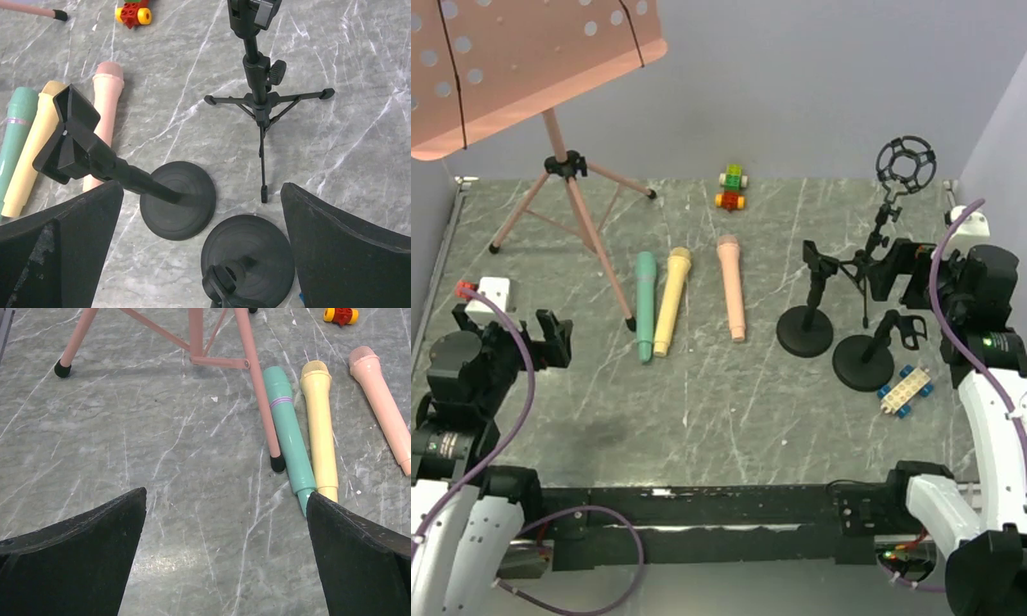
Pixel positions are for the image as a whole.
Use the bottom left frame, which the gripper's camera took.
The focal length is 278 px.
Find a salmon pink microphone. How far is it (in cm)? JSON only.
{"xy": [386, 411], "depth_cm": 43.4}
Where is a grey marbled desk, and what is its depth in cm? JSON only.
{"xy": [126, 436], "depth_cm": 39.6}
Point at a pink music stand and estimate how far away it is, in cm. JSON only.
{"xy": [257, 385], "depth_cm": 32.2}
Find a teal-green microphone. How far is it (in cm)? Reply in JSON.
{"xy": [289, 436], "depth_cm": 39.1}
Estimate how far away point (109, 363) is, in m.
0.449
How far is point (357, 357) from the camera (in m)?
0.468
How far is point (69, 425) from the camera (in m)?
0.393
